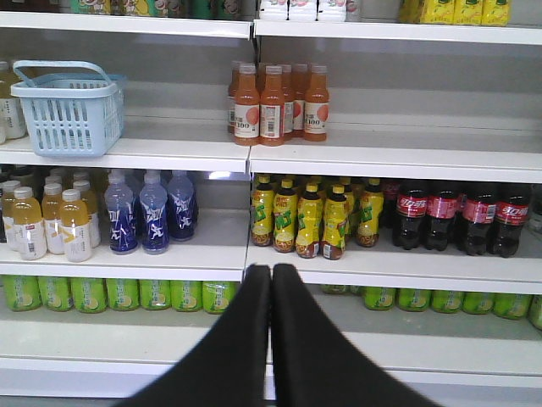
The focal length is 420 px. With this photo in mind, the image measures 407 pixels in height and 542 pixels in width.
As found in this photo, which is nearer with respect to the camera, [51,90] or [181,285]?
[51,90]

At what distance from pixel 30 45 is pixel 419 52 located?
1.12m

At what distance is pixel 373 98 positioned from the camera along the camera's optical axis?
1255 mm

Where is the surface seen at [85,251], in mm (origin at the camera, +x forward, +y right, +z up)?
(1081, -469, -153)

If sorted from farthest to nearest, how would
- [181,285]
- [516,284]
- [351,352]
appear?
[181,285]
[516,284]
[351,352]

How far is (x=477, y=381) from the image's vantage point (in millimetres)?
1112

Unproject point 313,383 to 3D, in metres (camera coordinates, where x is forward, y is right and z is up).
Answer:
(0.064, 0.007, -0.029)

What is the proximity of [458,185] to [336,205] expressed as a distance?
0.36 meters

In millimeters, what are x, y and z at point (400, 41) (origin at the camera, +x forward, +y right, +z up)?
(1180, 370, 421)

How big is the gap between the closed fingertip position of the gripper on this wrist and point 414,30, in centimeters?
86.1

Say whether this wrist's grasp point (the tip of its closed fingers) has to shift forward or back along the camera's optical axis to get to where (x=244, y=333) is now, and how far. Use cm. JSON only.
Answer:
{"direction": "back", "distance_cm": 4.0}

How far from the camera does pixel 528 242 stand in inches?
49.60

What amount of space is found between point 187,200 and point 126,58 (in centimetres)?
45.8

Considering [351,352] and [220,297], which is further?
[220,297]

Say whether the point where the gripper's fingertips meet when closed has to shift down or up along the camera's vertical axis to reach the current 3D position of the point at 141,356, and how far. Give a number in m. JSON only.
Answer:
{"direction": "down", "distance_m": 0.356}

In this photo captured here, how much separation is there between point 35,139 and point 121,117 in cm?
21.3

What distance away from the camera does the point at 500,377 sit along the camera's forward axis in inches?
43.76

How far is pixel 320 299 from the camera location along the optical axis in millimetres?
1368

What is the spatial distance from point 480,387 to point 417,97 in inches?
32.33

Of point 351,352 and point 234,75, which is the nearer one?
point 351,352

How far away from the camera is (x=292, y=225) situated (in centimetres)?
113.1

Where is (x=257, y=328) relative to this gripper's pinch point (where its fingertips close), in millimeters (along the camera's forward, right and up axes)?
(-38, -2, 3)

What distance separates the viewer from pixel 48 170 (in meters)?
1.17

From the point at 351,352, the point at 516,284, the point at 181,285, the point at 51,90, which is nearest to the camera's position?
the point at 351,352

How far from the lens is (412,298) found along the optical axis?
51.06 inches

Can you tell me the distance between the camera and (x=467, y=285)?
1.07 meters

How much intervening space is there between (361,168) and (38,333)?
87.3cm
